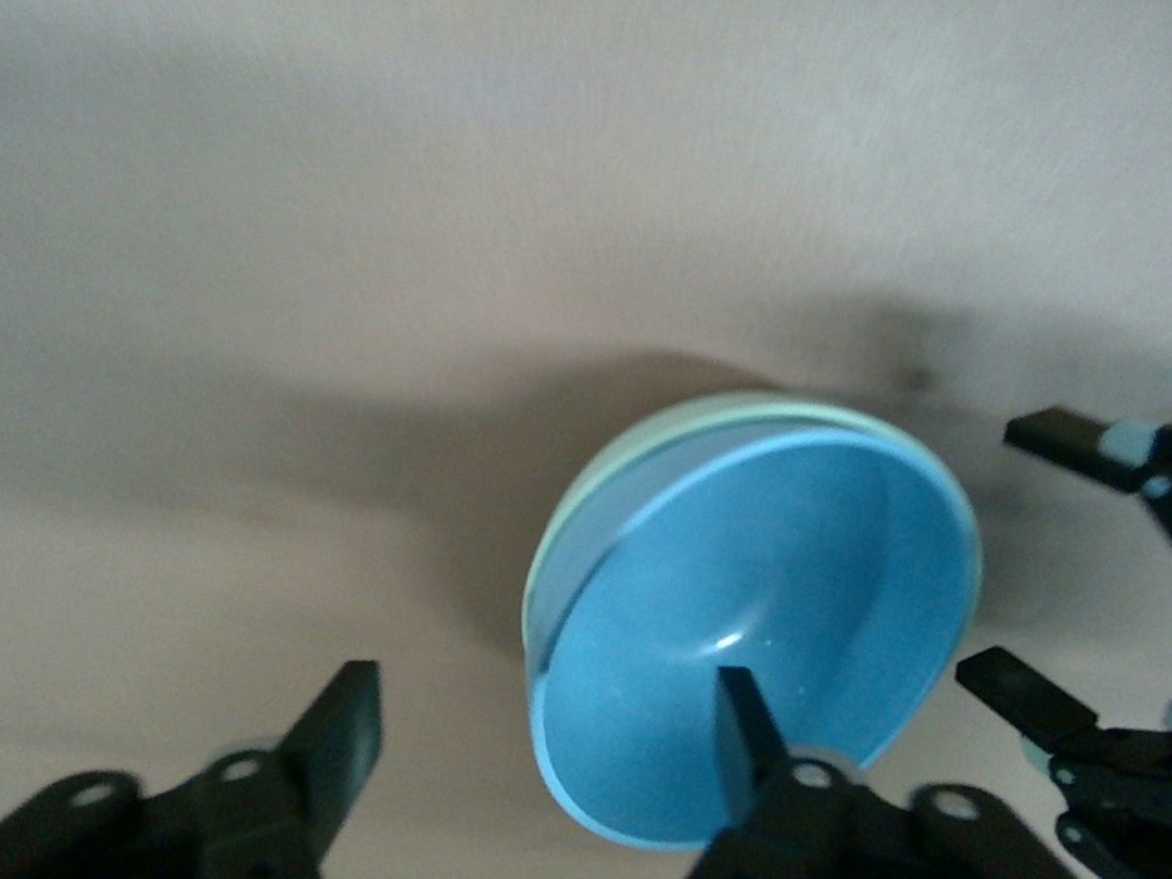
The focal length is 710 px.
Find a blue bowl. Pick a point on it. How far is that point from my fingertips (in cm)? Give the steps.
Where the fingertips would meet: pixel (547, 715), depth ~ 16.4 cm
Blue bowl: pixel (779, 535), depth ~ 23.9 cm
Ahead = object depth - fingertip depth = 23.9 - 16.4 = 7.5 cm
Right of the fingertips ~ 7.4 cm
Down from the fingertips ~ -3.2 cm
Straight-line distance = sqrt(ahead**2 + right**2 + down**2) = sqrt(7.5**2 + 7.4**2 + (-3.2)**2) = 11.0 cm
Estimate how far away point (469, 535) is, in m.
0.249
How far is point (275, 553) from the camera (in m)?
0.248
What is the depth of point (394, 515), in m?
0.245
